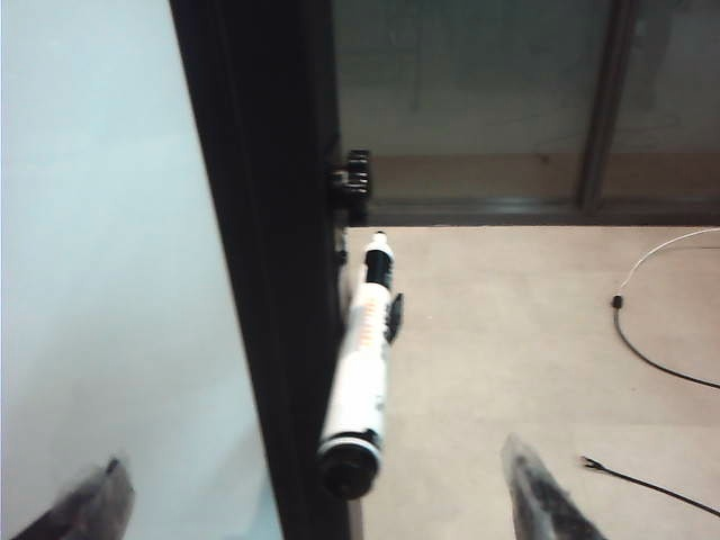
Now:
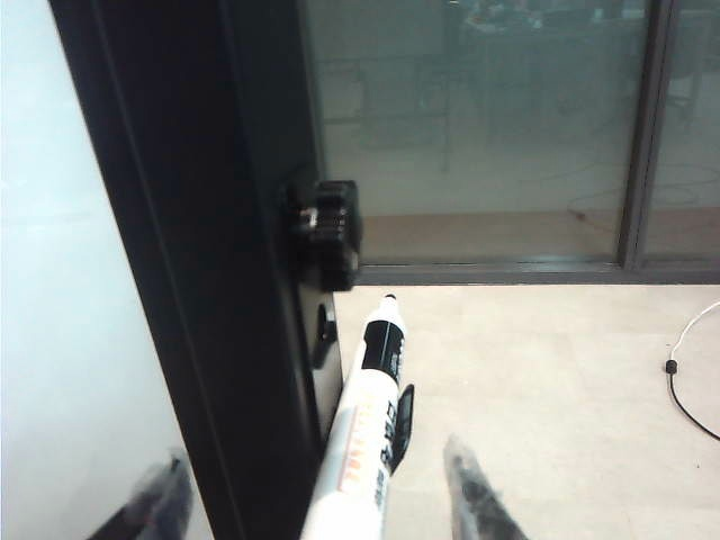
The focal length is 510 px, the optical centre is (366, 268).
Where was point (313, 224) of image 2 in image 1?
[345, 181]
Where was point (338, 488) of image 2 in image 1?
[357, 350]
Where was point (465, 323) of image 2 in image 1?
[431, 261]
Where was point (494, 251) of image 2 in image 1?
[461, 192]
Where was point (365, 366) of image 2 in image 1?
[367, 280]
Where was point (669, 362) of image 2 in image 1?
[616, 298]
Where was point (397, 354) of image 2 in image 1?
[388, 274]
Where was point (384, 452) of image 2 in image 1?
[385, 333]
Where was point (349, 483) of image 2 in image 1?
[364, 347]
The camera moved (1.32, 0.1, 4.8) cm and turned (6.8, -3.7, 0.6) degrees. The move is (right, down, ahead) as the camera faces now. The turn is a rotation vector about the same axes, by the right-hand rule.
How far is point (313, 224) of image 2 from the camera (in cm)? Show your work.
In image 1: (345, 181)
Lens distortion: small
Without the rotation = (345, 181) rotated by (-6.8, 3.7, -0.6) degrees = (377, 242)
Shift in x = 377 - 313 = 64 px
Pixels from centre = 377 - 366 = 11 px
Depth = (focal length · move right - pixels from centre · move ahead) / shift = (510 · 1.32 - 11 · 4.8) / 64 = (673.2 - 52.8) / 64 = 620.4 / 64 = 9.7 cm
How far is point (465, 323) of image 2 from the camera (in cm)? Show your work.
In image 1: (431, 261)
Lens distortion: small
Without the rotation = (431, 261) rotated by (-6.8, 3.7, -0.6) degrees = (466, 321)
Shift in y = 321 - 323 = -2 px, too small to triangulate
Depth by eye ≈ 168.1 cm
